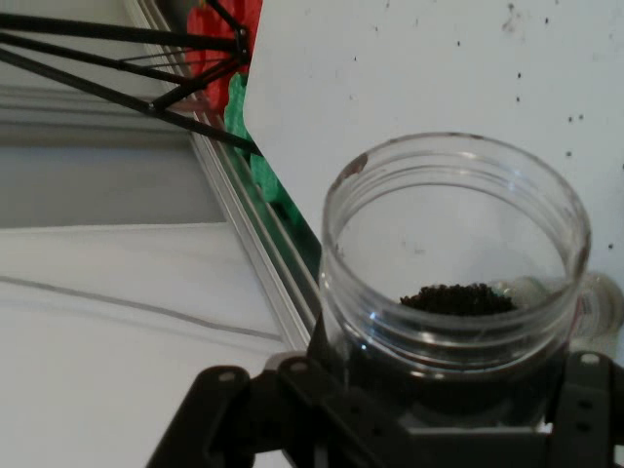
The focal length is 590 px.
Q: Please estimate how far the surface at 31,283 lies from the surface at 349,42. Report lengths in centimeters.
A: 49.7cm
Q: How far away does the surface at 50,200 sit from the point where this was shot (centimeters)?
A: 88.8cm
Q: depth of the surface at 32,123
Report lengths in centimeters.
A: 98.8cm
Q: Give the depth of the surface at 264,103 relative to the camera. Report lengths in centimeters.
A: 75.7cm
Q: I'd like to know how much farther the surface at 31,283 is than the surface at 349,42 from where the camera is. Report lengths in centimeters.
A: 18.2cm
Q: Measure how far the surface at 264,103 and the surface at 328,45 are from each other. Report lengths in centimeters.
A: 17.0cm
Q: what is distance of the surface at 131,23 to the camera
Report lengths in centimeters.
A: 157.3cm
